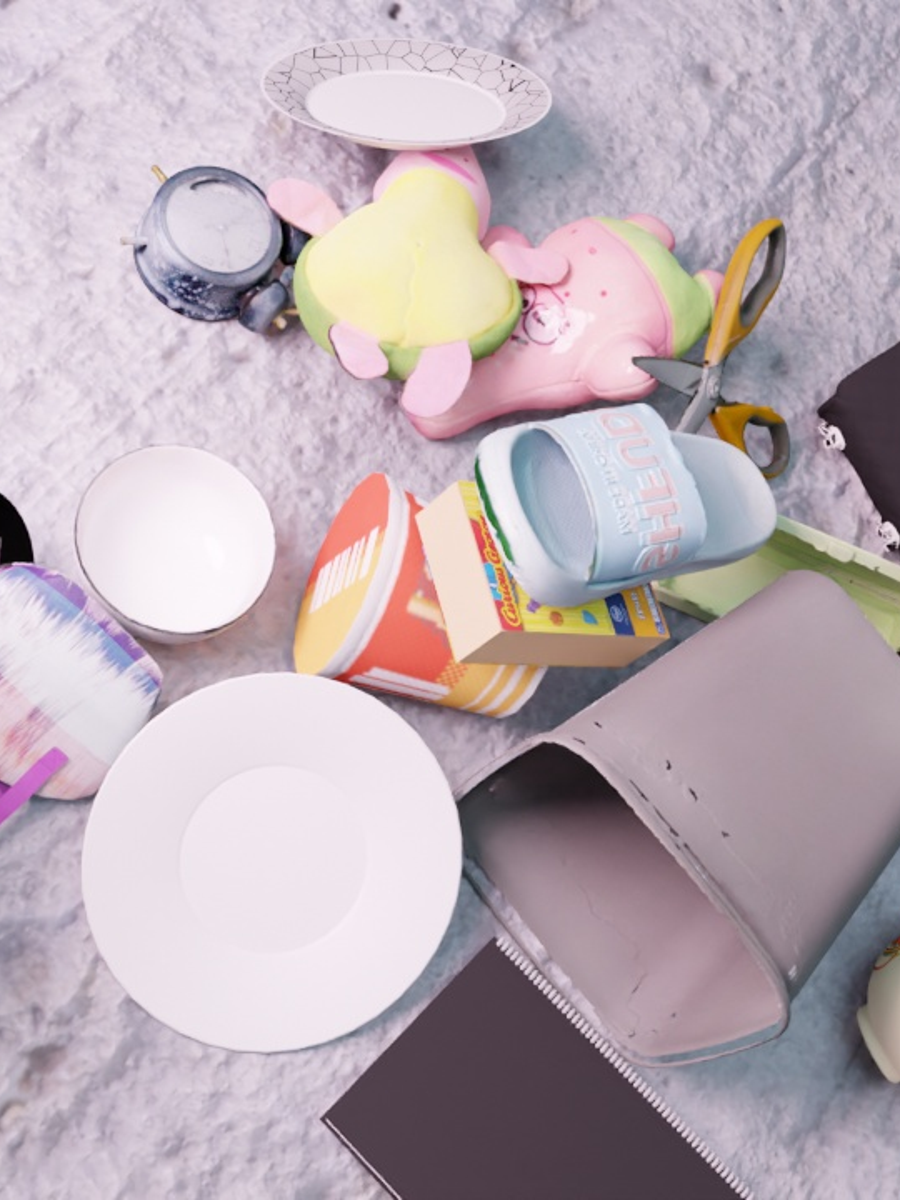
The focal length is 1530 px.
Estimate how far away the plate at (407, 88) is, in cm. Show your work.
Opposite edges: (264, 93), (551, 93)
Physical size ≈ 18.8 cm
Size in pixels = 551 − 264 = 287 px
Depth = focal length × physical size / size in pixels = 1530 × 18.8 / 287 = 100.2 cm
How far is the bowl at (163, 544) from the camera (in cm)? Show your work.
Opposite edges: (73, 544), (276, 544)
Physical size ≈ 11.6 cm
Size in pixels = 276 − 73 = 203 px
Depth = focal length × physical size / size in pixels = 1530 × 11.6 / 203 = 87.4 cm
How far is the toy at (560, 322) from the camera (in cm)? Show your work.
Opposite edges: (410, 419), (721, 274)
Physical size ≈ 22.3 cm
Size in pixels = √((721 − 410)² + (419 − 274)²) = 343 px
Depth = focal length × physical size / size in pixels = 1530 × 22.3 / 343 = 99.5 cm
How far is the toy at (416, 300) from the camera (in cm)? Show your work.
Opposite edges: (270, 184), (458, 402)
Physical size ≈ 17.9 cm
Size in pixels = √((458 − 270)² + (402 − 184)²) = 288 px
Depth = focal length × physical size / size in pixels = 1530 × 17.9 / 288 = 95.1 cm
